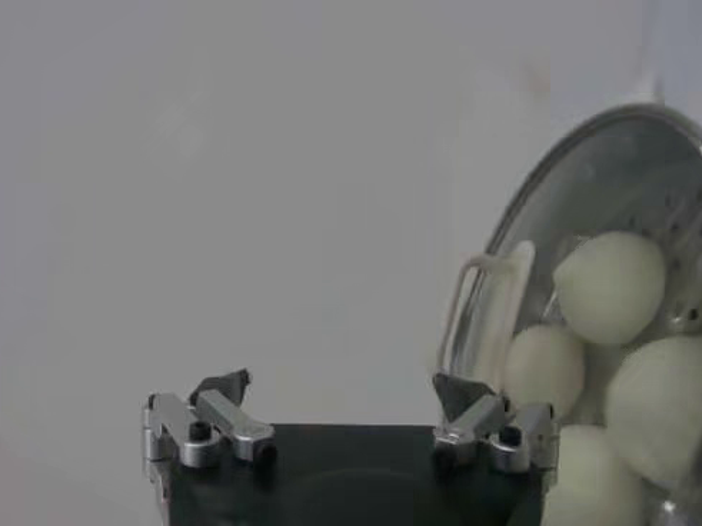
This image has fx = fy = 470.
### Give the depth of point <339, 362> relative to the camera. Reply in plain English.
From where the picture was taken, point <339, 362> is about 610 mm away.

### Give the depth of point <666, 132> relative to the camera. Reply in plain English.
From where the picture was taken, point <666, 132> is about 288 mm away.

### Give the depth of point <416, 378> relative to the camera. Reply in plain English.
From where the picture was taken, point <416, 378> is about 614 mm away.

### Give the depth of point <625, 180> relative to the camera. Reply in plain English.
From where the picture was taken, point <625, 180> is about 350 mm away.

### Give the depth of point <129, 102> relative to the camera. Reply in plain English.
From where the picture was taken, point <129, 102> is about 616 mm away.

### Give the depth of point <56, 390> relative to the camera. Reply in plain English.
From where the picture was taken, point <56, 390> is about 588 mm away.

